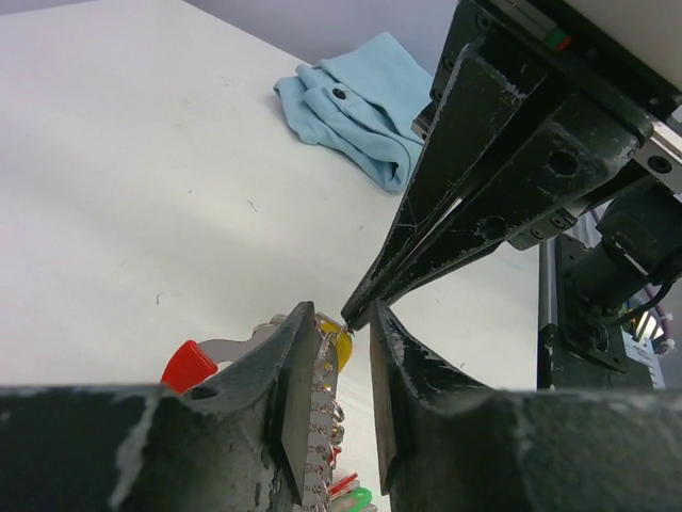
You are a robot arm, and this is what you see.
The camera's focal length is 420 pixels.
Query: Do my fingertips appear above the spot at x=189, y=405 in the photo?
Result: Yes
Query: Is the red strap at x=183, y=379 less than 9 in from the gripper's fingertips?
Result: Yes
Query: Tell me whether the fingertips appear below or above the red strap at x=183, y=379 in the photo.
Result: Above
